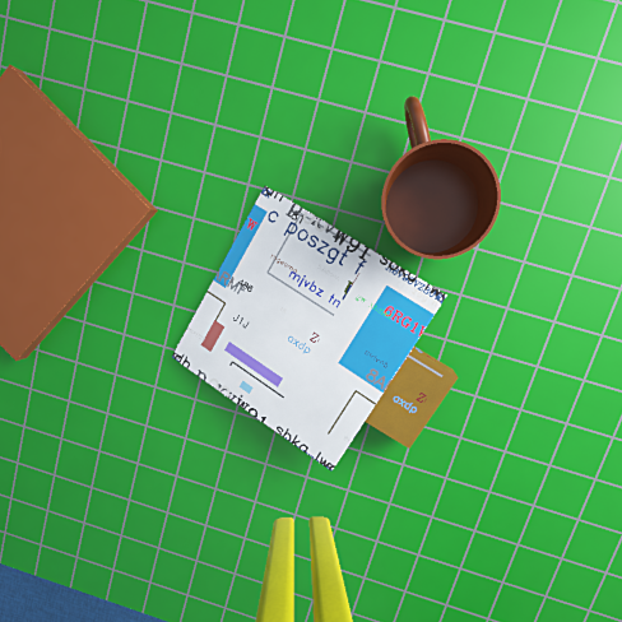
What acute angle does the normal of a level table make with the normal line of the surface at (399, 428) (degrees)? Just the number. 0
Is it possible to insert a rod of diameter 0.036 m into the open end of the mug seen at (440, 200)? Yes
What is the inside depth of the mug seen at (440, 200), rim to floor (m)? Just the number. 0.059
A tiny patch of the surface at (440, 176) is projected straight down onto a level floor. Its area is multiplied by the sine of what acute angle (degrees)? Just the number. 90
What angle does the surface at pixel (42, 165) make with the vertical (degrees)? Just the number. 90
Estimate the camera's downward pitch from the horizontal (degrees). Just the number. 81
